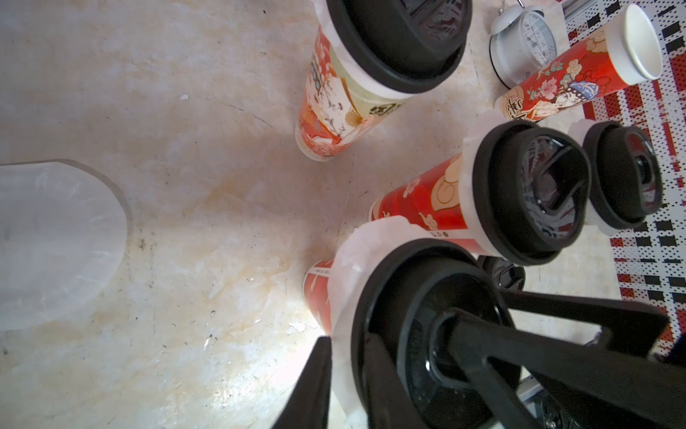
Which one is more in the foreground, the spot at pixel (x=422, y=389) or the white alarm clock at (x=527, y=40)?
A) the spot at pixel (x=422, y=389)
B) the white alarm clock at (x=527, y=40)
A

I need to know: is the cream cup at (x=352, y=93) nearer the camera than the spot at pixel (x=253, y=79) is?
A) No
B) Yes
B

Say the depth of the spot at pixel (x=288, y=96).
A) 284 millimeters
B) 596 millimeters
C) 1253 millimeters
A

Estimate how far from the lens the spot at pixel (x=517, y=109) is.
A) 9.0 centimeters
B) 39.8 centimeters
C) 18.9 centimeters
B

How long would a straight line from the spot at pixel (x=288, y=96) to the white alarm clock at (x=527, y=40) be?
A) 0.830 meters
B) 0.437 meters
B

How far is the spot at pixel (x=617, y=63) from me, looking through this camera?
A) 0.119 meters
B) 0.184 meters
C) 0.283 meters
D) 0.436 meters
C

